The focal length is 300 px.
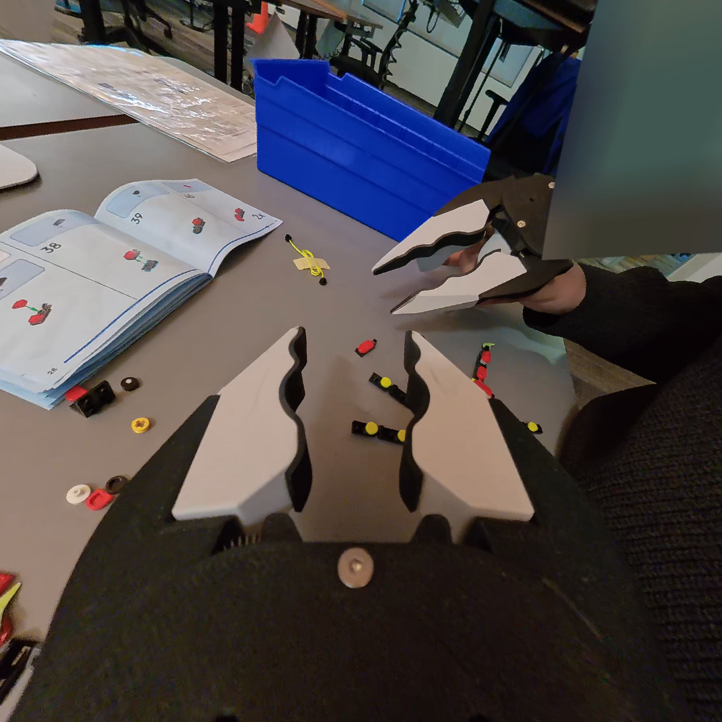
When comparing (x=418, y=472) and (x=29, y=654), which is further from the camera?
(x=29, y=654)

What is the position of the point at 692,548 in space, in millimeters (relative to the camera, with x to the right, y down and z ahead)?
(153, 87, 140)

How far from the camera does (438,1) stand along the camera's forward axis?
4.243 feet

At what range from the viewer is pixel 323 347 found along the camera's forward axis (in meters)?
0.241

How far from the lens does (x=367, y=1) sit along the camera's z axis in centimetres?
469.0

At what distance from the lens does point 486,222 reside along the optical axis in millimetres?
243

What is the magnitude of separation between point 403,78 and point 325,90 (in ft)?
19.645

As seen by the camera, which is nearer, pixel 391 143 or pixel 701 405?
pixel 701 405

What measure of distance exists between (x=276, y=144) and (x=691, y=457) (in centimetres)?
45.2

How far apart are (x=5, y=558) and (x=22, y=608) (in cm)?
2.1

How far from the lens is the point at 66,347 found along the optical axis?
160 millimetres

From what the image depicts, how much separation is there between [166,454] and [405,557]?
6.0 centimetres

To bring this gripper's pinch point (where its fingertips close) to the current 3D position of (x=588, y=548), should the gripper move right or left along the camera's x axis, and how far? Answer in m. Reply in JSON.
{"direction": "right", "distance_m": 0.042}

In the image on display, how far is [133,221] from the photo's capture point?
24.0 cm

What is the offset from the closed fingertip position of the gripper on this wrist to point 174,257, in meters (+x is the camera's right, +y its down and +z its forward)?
(-0.146, -0.067, 0.084)

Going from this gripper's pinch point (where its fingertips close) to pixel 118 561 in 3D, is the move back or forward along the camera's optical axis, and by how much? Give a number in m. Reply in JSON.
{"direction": "back", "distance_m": 0.098}

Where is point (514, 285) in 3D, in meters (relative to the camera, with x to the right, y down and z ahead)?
(0.112, -0.055, 0.220)

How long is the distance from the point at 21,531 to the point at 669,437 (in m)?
0.322

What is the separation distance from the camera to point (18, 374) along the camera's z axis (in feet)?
0.485

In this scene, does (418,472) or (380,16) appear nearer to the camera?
(418,472)

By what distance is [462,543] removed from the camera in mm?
67

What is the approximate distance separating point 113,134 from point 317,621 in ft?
1.551

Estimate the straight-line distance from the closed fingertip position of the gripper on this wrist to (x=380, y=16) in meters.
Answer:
7.005

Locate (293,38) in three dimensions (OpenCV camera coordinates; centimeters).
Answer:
(-83.7, -399.8, 375.6)

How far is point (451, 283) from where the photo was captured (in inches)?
8.88

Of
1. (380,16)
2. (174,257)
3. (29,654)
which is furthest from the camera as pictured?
(380,16)

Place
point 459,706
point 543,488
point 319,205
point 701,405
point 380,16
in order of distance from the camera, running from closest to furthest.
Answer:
1. point 459,706
2. point 543,488
3. point 701,405
4. point 319,205
5. point 380,16
